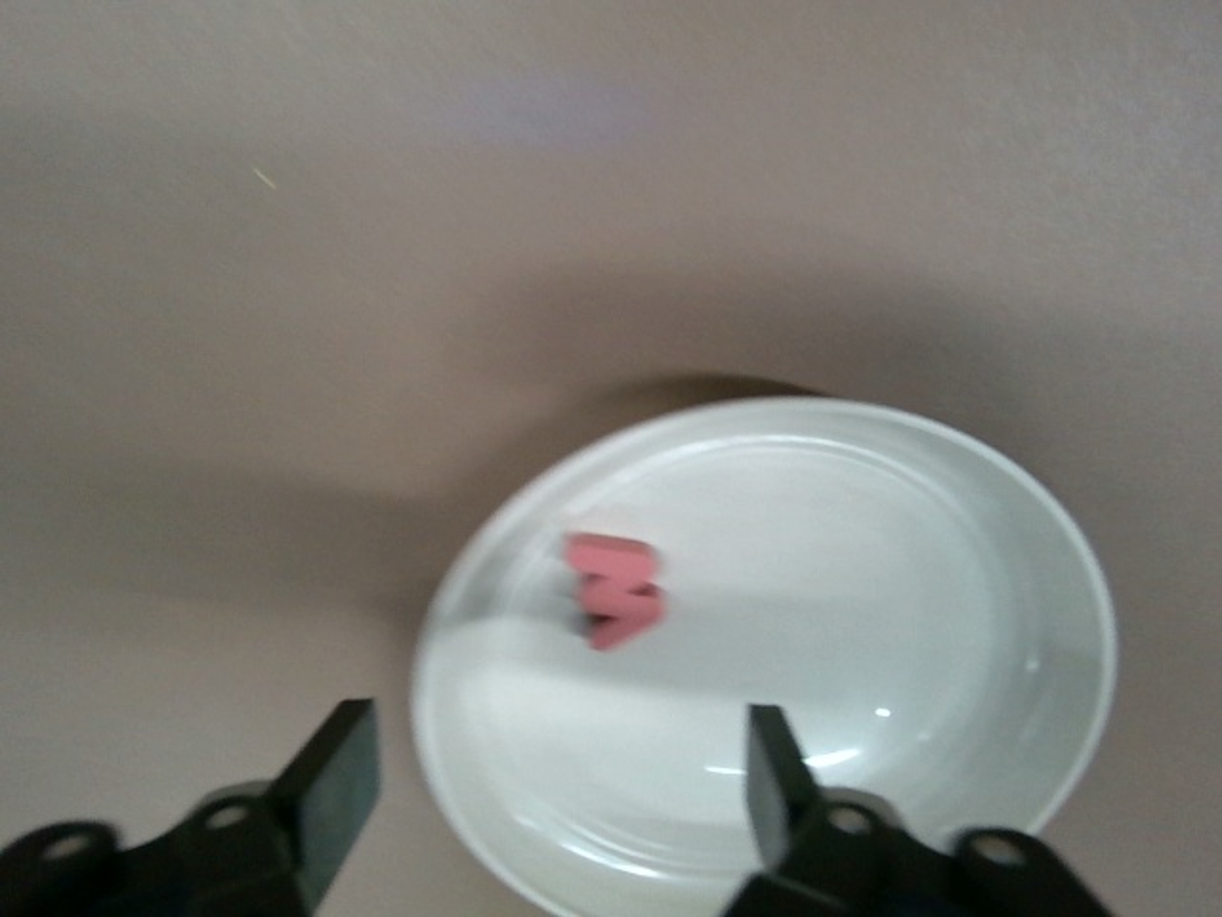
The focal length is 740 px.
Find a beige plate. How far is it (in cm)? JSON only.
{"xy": [915, 556], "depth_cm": 21.3}
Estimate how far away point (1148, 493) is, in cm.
21.4
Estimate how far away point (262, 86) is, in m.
0.17
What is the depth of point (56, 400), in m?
0.20
